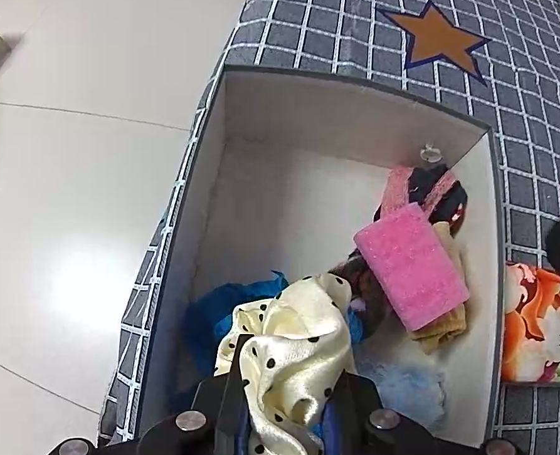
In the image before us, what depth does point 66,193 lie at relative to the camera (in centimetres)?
89.6

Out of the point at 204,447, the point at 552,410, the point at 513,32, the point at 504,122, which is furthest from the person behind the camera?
the point at 513,32

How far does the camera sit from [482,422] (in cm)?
18.7

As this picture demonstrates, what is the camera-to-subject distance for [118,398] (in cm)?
28.5

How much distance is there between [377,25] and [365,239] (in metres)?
0.311

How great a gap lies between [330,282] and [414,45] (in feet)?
1.288

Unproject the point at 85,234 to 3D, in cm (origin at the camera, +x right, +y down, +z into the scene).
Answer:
(-47.8, 1.1, 86.4)

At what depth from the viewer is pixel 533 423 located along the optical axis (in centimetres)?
25.9

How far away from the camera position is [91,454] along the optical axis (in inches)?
2.44

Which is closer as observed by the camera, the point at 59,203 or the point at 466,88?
the point at 466,88

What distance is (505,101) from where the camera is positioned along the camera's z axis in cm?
38.0

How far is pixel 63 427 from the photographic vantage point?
70.7 centimetres

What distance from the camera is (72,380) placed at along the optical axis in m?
0.747

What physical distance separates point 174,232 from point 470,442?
0.719ft

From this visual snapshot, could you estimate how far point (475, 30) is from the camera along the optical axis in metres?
0.419

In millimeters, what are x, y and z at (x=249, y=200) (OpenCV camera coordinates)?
(-25, -22, 312)

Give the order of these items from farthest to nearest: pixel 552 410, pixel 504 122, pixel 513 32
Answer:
pixel 513 32, pixel 504 122, pixel 552 410

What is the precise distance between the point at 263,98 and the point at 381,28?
0.231 meters

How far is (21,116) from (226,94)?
42.54 inches

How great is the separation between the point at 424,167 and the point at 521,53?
0.296m

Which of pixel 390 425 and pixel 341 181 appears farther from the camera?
pixel 341 181

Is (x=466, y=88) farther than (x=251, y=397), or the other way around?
(x=466, y=88)

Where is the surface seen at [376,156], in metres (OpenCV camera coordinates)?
(0.083, -0.061, 0.322)
